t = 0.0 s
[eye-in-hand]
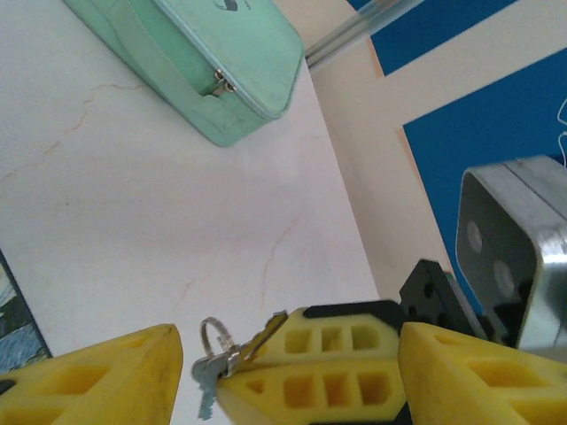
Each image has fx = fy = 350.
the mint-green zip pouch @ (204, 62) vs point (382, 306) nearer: point (382, 306)
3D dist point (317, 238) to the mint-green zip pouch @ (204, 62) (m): 0.306
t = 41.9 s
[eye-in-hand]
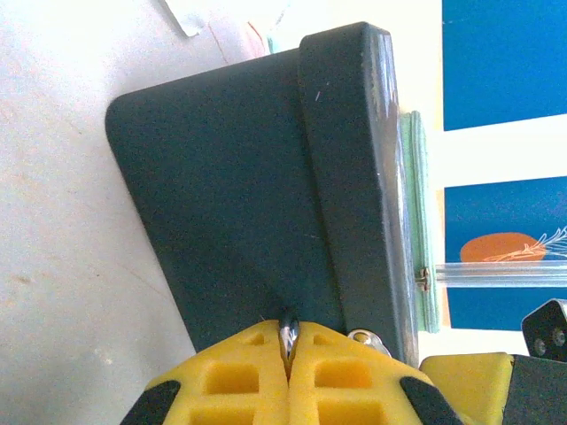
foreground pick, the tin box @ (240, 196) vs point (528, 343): tin box @ (240, 196)
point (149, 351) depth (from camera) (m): 0.107
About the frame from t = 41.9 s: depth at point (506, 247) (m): 0.718
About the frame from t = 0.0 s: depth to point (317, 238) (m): 0.546
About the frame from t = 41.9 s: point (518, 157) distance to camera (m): 0.546
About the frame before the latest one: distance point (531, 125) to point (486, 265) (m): 0.598
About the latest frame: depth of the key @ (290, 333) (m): 0.082
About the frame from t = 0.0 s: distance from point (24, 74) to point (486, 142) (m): 0.651
